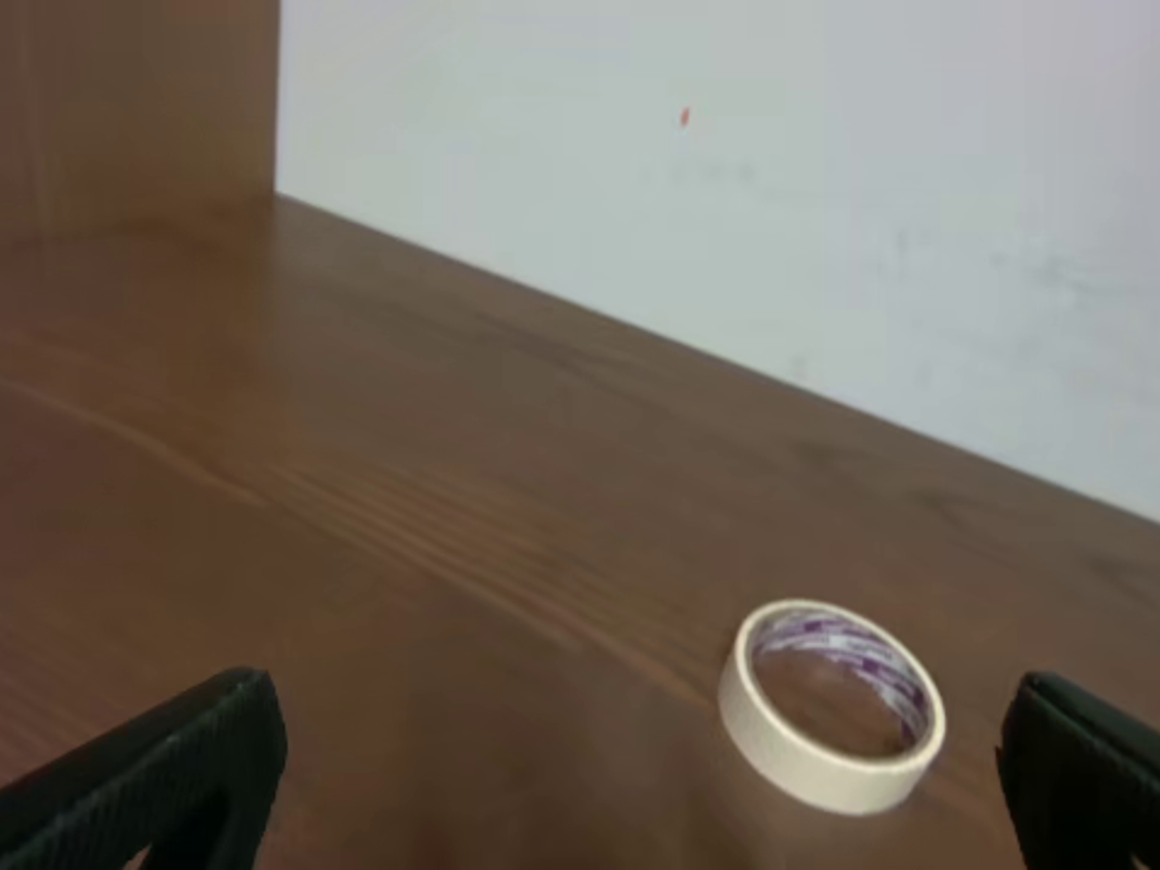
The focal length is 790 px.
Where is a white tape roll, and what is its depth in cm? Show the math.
Position in the image: (849, 784)
Opposite edges: (735, 644), (924, 770)
Span in the image = √((924 - 735)² + (770 - 644)²) = 227 px
Real span ≈ 8.4 cm
Depth = focal length · real span / span in the image = 790 · 8.4 / 227 = 29.2 cm
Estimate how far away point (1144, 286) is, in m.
0.523
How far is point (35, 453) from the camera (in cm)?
35.4
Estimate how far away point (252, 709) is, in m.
0.089
